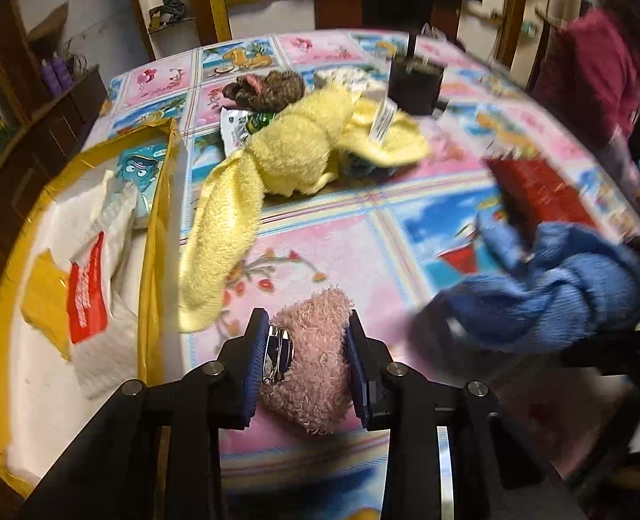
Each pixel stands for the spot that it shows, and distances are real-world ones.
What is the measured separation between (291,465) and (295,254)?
0.396 feet

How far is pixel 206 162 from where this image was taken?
21.8 cm

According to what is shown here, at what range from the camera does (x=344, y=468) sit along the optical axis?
0.104 metres

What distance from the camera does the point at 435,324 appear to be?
0.472 ft

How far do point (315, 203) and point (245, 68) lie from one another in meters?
0.318

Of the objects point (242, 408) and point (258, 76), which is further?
point (258, 76)

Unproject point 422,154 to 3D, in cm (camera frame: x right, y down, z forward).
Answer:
(8.0, -8.1, 19.2)

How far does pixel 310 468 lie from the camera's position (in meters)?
0.104

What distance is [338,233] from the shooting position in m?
0.176

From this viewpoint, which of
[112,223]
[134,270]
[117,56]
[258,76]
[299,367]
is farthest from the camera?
[117,56]

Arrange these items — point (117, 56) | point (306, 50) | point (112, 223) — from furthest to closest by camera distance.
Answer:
point (117, 56) > point (306, 50) > point (112, 223)

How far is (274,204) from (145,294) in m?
0.113

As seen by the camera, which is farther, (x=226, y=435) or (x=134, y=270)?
(x=134, y=270)

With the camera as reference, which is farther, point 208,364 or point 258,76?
point 258,76

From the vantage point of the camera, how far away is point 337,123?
0.163 metres

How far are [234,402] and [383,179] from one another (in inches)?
7.28

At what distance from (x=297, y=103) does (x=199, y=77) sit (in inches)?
11.96

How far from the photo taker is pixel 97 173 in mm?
193

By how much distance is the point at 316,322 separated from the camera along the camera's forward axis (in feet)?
0.369

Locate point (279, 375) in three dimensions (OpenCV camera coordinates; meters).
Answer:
(-0.016, 0.046, 0.101)

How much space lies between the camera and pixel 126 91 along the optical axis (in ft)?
1.050

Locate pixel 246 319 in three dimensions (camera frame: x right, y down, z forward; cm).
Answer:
(-4.0, 3.3, 14.6)

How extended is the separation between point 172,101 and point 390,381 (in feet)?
1.343
